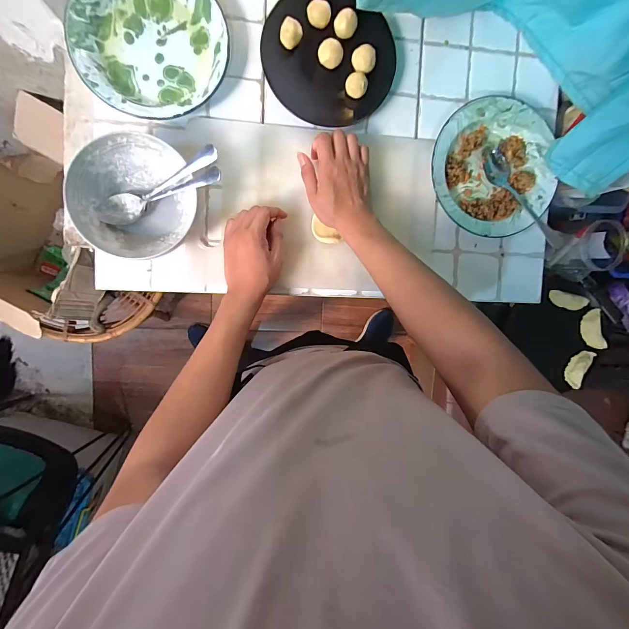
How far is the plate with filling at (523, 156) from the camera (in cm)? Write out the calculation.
Edges: (493, 94), (493, 238)
Physical size ≈ 23.7 cm
Apparent size = 238 − 94 = 144 px
Focal length ≈ 320 px
Distance = focal length × physical size ÷ apparent size = 320 × 23.7 ÷ 144 = 52.7 cm
